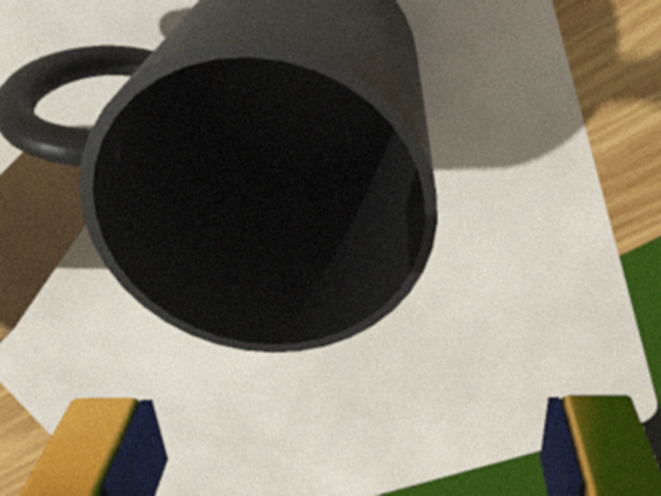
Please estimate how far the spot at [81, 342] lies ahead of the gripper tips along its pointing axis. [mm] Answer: It's 167mm.
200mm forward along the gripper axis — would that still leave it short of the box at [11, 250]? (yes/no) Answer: no
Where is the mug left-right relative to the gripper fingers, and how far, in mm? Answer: Estimate: 49mm to the left.
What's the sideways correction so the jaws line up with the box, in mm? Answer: From here, 115mm to the left.
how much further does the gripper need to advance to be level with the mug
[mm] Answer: Roughly 154mm.
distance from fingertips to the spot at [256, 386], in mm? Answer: The spot at [256, 386] is 234mm away.
